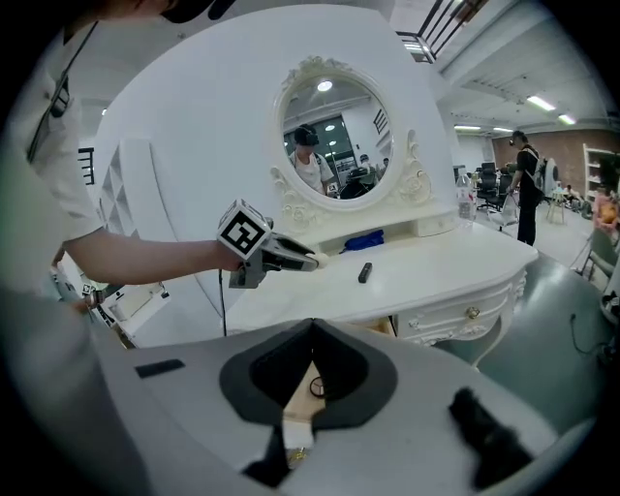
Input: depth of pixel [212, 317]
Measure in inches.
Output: 39.4
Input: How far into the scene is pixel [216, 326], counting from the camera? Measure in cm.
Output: 101.2
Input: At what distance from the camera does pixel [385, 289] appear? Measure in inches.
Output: 12.5
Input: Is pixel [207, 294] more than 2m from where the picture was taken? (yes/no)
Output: no
